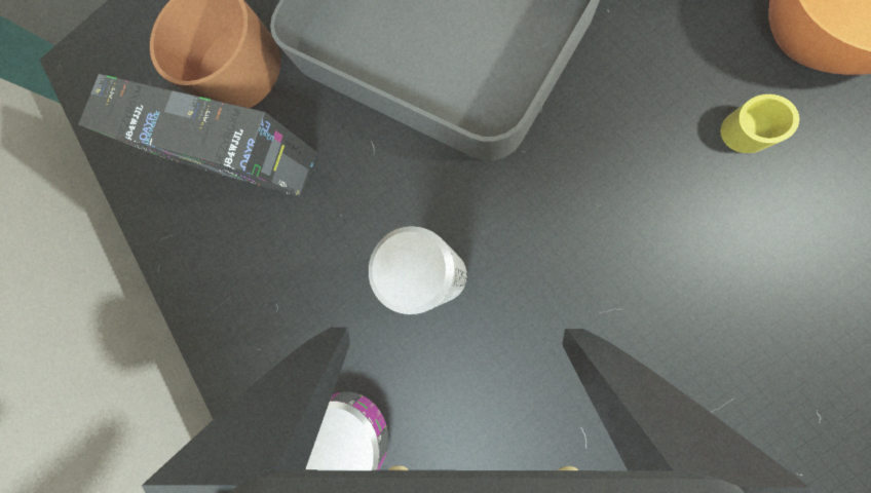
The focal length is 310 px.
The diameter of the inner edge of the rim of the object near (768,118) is 1.4 inches.
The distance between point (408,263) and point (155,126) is 11.5 inches.
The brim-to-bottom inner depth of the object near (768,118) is 0.8 inches.
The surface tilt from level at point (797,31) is 80 deg.
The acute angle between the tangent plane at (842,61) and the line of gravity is 13 deg.
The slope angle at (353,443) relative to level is 0 deg.
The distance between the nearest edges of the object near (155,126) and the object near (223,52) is 0.8 inches.
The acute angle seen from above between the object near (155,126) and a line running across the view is 17 deg.
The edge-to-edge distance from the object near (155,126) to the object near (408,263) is 6.1 inches.
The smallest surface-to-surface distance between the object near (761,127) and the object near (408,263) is 10.5 inches.
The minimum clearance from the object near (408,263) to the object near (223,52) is 10.9 inches.
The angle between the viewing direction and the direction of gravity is 12 deg.
